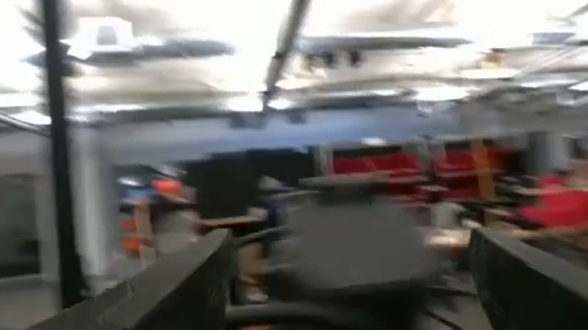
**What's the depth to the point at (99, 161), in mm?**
About 4930 millimeters

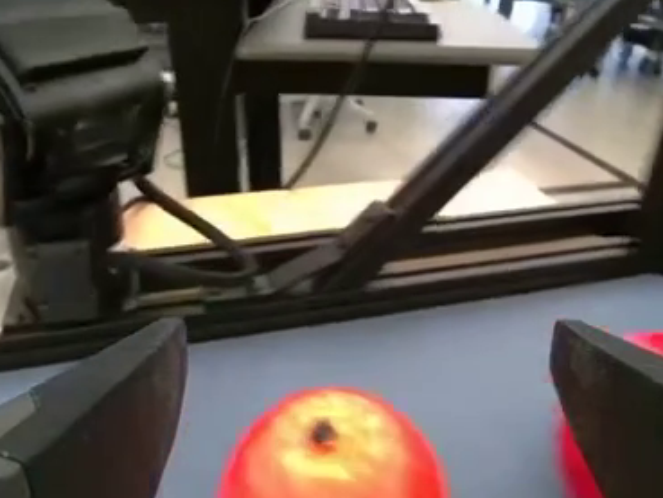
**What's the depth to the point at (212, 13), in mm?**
About 654 millimeters

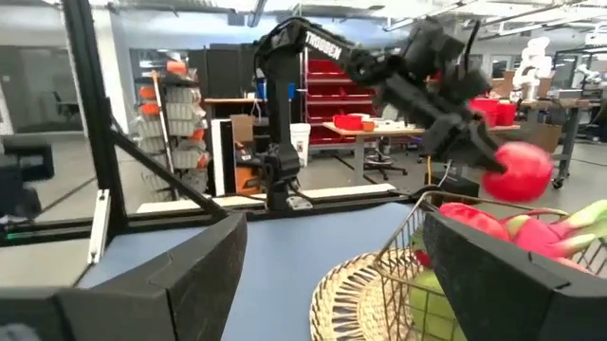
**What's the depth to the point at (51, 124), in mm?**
About 4713 millimeters

